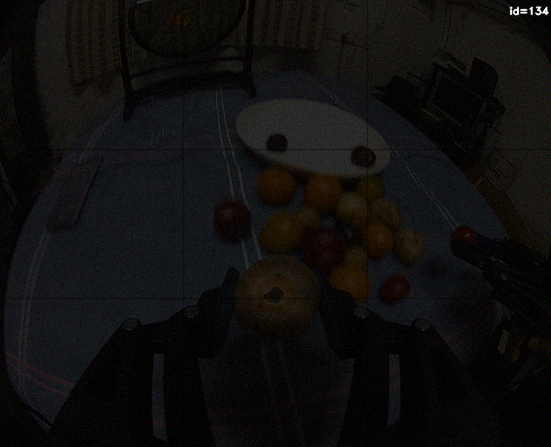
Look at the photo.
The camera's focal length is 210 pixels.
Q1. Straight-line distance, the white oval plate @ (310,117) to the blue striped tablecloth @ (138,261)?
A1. Around 38.9 cm

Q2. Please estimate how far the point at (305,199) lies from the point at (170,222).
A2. Around 15.1 cm

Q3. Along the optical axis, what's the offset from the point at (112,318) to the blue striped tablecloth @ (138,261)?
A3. Around 4.2 cm

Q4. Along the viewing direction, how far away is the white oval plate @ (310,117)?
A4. Around 39.2 cm

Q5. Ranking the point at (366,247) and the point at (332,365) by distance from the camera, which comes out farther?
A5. The point at (366,247)

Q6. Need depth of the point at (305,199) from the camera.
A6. Around 22.5 cm

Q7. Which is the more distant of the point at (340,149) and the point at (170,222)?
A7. The point at (340,149)

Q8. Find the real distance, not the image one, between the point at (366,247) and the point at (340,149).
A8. Around 19.6 cm

